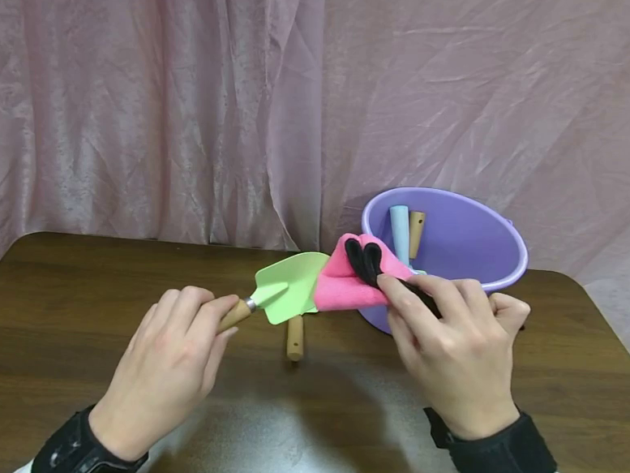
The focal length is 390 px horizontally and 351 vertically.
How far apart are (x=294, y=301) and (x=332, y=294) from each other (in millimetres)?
45

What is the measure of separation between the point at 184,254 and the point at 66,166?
9.66 inches

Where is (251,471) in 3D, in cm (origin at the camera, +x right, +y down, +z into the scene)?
(-7.2, 29.4, 43.3)

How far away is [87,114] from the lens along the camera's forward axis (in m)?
0.476

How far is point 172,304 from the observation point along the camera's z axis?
1.059ft

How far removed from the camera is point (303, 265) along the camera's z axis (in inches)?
16.07

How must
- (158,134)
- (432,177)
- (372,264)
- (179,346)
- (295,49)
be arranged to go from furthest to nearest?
(432,177) → (158,134) → (295,49) → (372,264) → (179,346)

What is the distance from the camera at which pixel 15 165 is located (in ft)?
1.732

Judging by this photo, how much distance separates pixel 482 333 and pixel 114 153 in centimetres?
52.6

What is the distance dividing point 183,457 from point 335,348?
0.821ft

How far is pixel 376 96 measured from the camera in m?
0.487

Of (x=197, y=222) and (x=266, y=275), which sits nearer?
(x=266, y=275)

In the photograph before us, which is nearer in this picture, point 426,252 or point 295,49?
point 295,49

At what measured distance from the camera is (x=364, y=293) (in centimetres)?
37.5

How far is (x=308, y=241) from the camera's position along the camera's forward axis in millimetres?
688

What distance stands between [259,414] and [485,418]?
0.272 metres

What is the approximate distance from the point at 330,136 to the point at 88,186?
1.242 feet

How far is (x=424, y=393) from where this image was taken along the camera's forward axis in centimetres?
33.3

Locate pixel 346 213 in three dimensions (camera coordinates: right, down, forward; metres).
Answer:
(0.048, -0.041, 0.640)

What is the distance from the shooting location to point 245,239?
0.688 m

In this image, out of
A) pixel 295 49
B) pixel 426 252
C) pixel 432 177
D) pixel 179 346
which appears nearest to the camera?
pixel 179 346

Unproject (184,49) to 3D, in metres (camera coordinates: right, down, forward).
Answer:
(-0.145, -0.230, 0.422)

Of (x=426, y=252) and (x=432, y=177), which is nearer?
(x=432, y=177)
